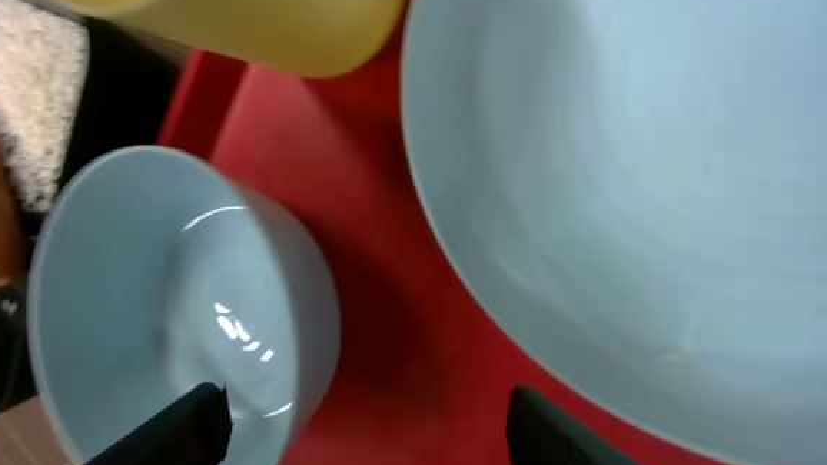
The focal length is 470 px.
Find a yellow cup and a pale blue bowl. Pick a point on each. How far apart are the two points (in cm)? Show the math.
Yellow cup: pixel (309, 27), depth ≈ 11.7 cm
Pale blue bowl: pixel (183, 299), depth ≈ 20.2 cm
Difference in the image plane ≈ 10.3 cm
Depth difference = 20.2 − 11.7 = 8.5 cm
Distance = √(difference in the image plane² + depth difference²) = √(10.3² + 8.5²) = 13.4 cm
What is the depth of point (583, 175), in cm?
13.1
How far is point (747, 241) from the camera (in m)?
0.115
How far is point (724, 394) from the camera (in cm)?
11.5
